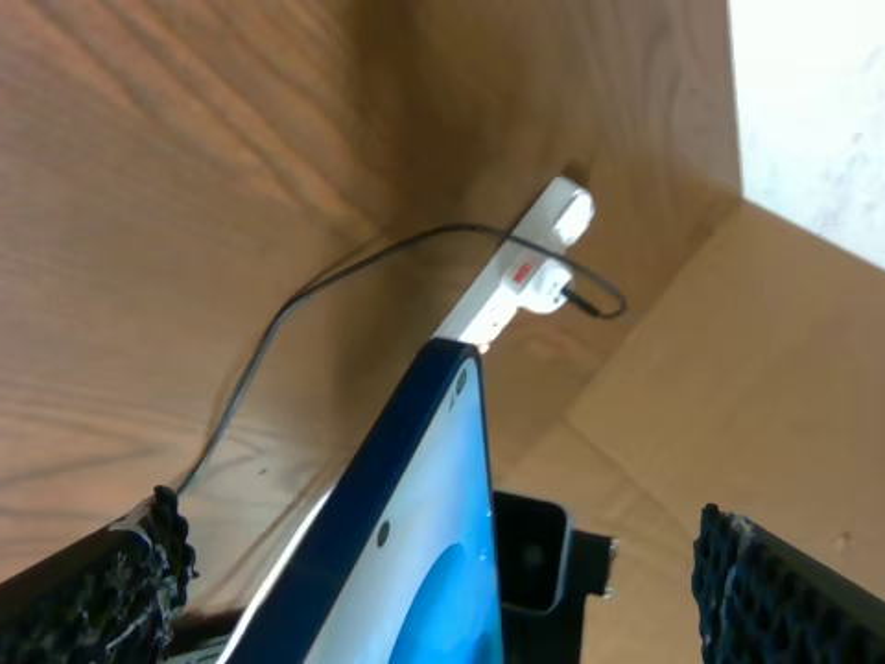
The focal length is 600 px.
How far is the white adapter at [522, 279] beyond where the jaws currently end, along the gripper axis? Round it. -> 38 centimetres in the pointing direction.
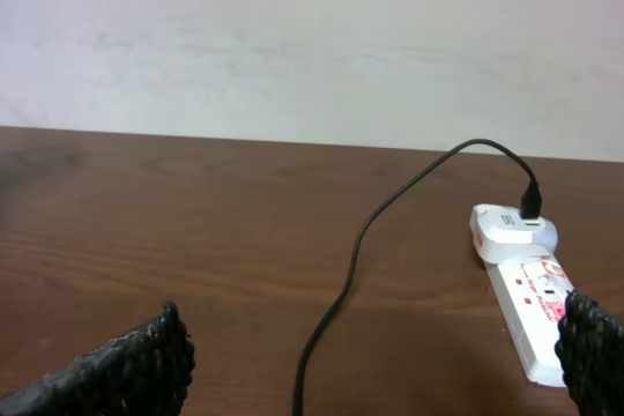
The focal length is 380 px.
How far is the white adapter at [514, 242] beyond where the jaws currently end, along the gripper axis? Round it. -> 22 centimetres in the pointing direction.
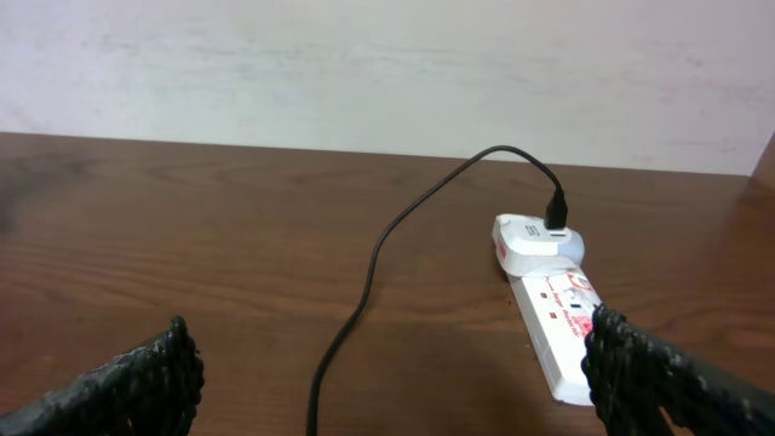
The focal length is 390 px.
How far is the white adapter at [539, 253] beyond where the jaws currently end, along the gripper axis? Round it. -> 22 centimetres in the pointing direction.
